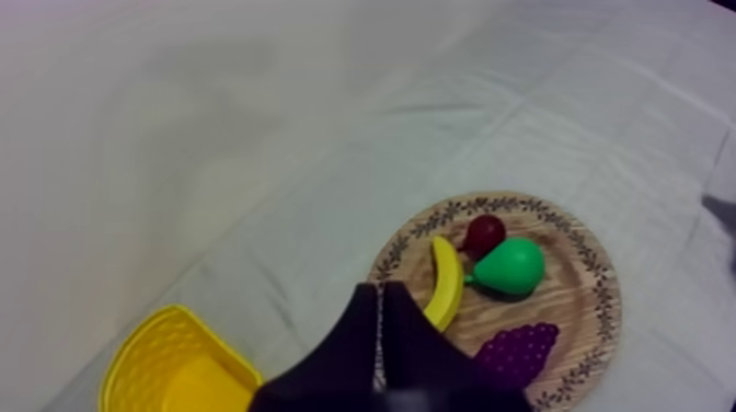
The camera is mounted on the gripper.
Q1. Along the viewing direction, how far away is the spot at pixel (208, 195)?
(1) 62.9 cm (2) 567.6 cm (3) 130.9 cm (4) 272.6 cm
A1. 1

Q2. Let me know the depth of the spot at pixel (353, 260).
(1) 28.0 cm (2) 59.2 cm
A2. 2

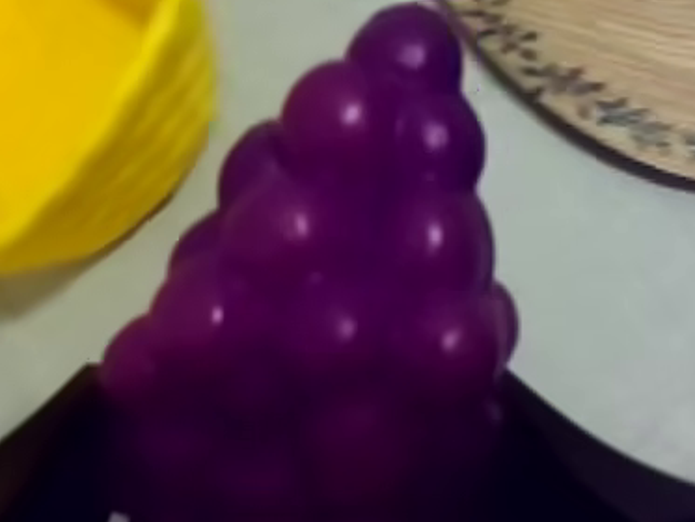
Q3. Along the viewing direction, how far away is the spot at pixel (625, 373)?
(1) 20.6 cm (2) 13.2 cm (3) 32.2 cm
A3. 3

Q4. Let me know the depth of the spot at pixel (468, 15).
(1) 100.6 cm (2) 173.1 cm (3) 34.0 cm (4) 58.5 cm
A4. 3

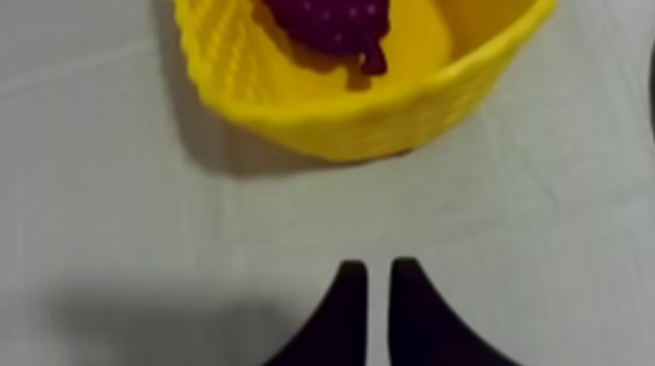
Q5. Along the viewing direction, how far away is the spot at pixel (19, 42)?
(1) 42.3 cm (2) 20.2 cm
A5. 1

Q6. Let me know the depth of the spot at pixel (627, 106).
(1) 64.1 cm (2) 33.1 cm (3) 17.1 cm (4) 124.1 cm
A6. 2

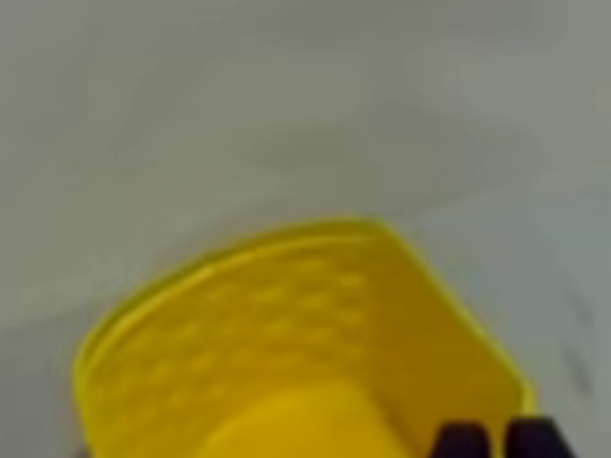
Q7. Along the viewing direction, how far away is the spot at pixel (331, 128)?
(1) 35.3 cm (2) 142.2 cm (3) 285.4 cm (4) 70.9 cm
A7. 4

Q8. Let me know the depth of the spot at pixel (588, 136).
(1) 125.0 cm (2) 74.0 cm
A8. 2

